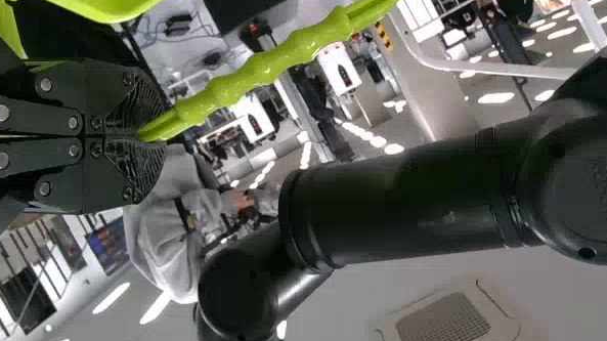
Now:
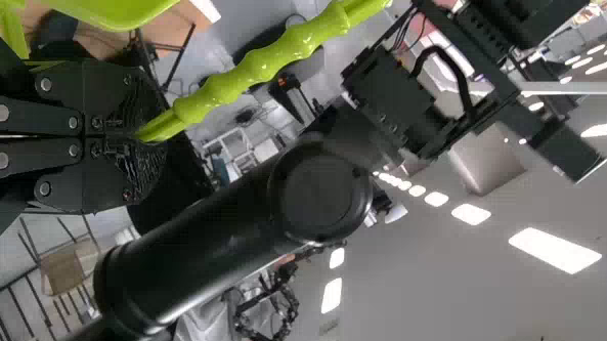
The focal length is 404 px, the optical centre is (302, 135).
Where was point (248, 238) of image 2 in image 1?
moved
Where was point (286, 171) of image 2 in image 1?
moved
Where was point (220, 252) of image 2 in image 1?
moved
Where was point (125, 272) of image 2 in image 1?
moved
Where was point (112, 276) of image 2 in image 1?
moved
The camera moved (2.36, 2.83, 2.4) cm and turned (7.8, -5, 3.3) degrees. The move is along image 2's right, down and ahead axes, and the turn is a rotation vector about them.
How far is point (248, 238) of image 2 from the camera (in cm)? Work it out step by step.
Same point in image 1: it moved, so can't triangulate
Depth ≈ 27.2 cm
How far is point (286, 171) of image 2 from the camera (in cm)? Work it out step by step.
Same point in image 1: it moved, so can't triangulate
Depth ≈ 27.1 cm
